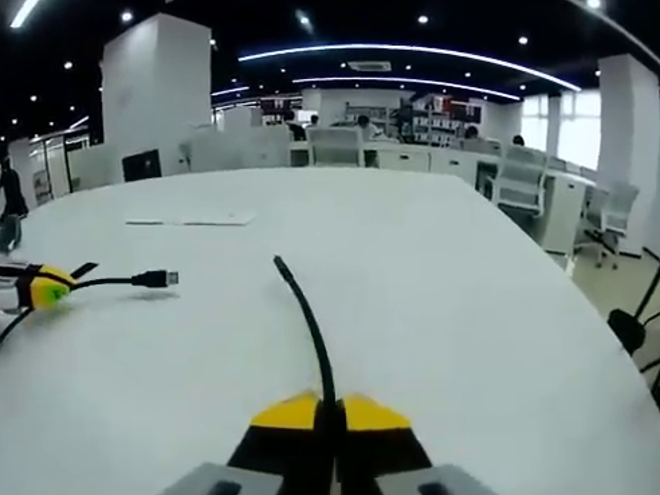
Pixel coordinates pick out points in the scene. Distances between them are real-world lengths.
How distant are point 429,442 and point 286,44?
5.450 m

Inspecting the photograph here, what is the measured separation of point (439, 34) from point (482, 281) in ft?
16.298

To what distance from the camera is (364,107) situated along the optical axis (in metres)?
5.495

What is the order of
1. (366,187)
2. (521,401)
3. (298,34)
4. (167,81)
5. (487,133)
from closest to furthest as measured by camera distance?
(521,401)
(366,187)
(167,81)
(298,34)
(487,133)

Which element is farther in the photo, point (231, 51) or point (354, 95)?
point (354, 95)

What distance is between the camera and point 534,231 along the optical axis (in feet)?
6.993

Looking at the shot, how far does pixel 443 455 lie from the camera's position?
10.4 cm

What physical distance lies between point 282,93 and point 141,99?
4024 millimetres

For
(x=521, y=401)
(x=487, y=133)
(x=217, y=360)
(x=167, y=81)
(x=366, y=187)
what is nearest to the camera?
(x=521, y=401)

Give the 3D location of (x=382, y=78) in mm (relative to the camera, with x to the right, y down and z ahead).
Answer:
(1139, -3657, 5235)

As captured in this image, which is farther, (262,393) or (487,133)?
(487,133)

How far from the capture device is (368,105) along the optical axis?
547.9 centimetres

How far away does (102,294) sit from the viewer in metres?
0.235

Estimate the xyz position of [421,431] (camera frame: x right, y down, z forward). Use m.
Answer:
(0.048, 0.095, 0.119)

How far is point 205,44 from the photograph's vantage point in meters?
2.604

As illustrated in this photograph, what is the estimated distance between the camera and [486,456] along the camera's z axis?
9.7 cm

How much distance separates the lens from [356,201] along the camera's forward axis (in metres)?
0.533

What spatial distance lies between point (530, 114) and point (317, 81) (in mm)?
4839

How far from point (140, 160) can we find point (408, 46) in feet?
14.572

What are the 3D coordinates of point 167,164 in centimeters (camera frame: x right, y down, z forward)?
(-170.2, -89.2, 252.1)

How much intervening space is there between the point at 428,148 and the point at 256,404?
2320mm

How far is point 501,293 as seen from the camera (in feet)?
0.775

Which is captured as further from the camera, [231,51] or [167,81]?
[231,51]
